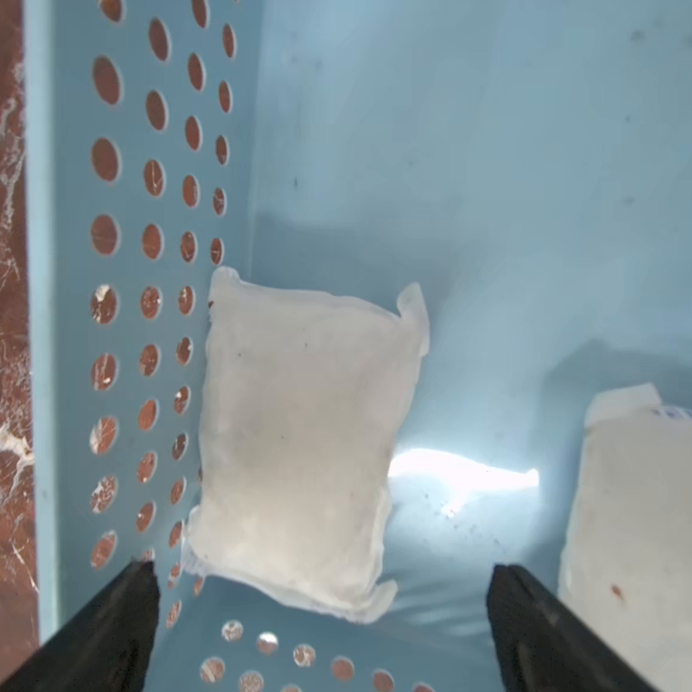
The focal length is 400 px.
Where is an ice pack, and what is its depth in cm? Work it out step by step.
Position in the image: (301, 436)
Edges: (288, 606), (322, 292)
Span in pixels = √((322 − 288)² + (606 − 292)²) = 316 px
Actual span ≈ 9.8 cm
Depth = focal length × actual span / span in pixels = 400 × 9.8 / 316 = 12.4 cm
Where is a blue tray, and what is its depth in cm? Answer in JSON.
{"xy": [567, 145], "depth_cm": 12.7}
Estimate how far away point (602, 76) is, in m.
0.122
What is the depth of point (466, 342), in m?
0.142
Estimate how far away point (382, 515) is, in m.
0.130
